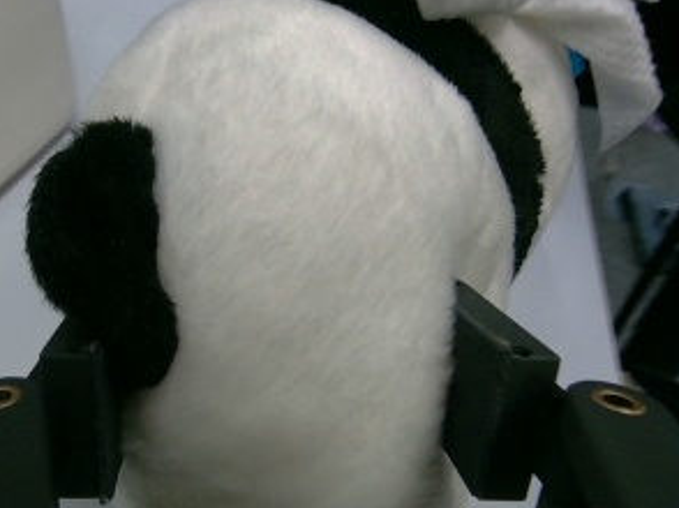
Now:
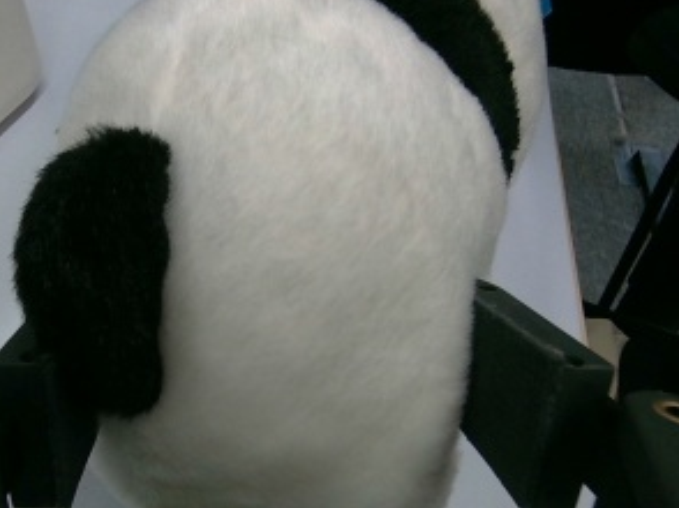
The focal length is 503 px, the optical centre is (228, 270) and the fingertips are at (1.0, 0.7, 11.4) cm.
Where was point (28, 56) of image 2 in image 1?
[64, 95]
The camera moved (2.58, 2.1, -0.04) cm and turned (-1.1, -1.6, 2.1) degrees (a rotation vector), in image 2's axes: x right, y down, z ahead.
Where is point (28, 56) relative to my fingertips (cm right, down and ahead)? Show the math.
In image 1: (64, 95)
Lens distortion: small
Corrected for the turn = (64, 95) rotated by (1.1, 1.6, -2.1) degrees = (72, 92)
Parallax in x = 72 - 28 = 44 px
Pixels from centre = 72 - 228 = -156 px
Depth = (focal length * move right - pixels from centre * move ahead) / parallax = (503 * 2.58 - (-156) * (-0.04)) / 44 = (1297.74 - 6.24) / 44 = 1291.5 / 44 = 29.4 cm
Right of the camera = (x - centre x) * depth / focal length = (28 - 228) * 29.4 / 503 = -11.7 cm
Down from the camera = (y - centre y) * depth / focal length = (56 - 270) * 29.4 / 503 = -12.5 cm
From the fingertips = (right, down, depth) - fingertips = (-11.7, -12.5, 29.4) - (1.0, 0.7, 11.4) = (-12.7, -13.2, 18.0) cm
Between the fingers? no
